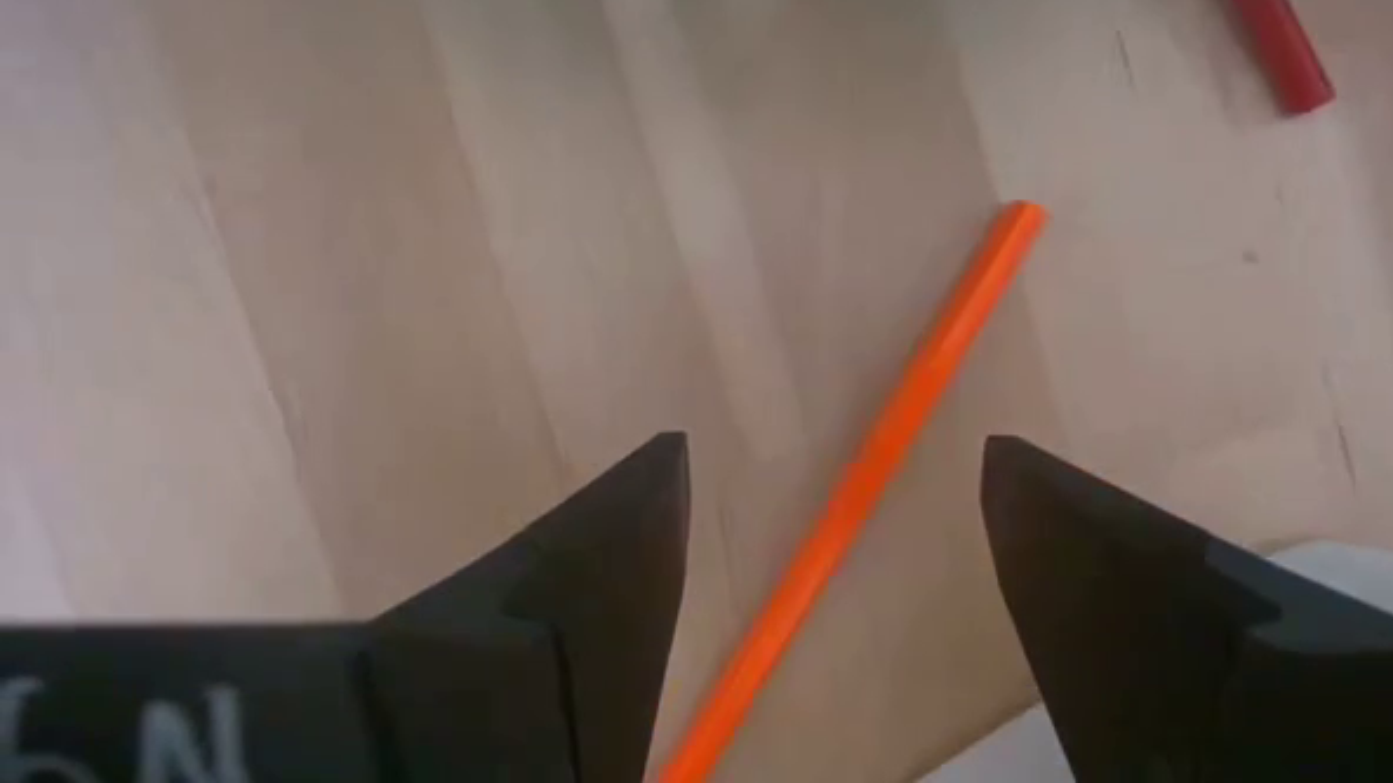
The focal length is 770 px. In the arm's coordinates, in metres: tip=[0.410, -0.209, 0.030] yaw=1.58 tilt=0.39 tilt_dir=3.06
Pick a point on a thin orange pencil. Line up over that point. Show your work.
Thin orange pencil: pixel (871, 466)
Spot straight below the gripper: (802, 460)
Offset right in the image ≈ 0.013 m
Offset up in the image ≈ -0.001 m
Image right, in the arm's axes = (cos(yaw), sin(yaw)) = (cos(1.58), sin(1.58)) = (-0.009, 1.000)
Image up, in the arm's axes = (-sin(yaw), cos(yaw)) = (-1.000, -0.009)
Move = offset right × image right + offset up × image up = 0.013 × (-0.009, 1.000) + (-0.001) × (-1.000, -0.009) = (0.001, 0.013) m
New position = tip + move = (0.410, -0.209) + (0.001, 0.013) = (0.411, -0.196) m
Distance to move = √(0.001² + 0.013²) = 0.013 m
Lined up before the move (within 0.02 m)? 0.013 < 0.02, so yes
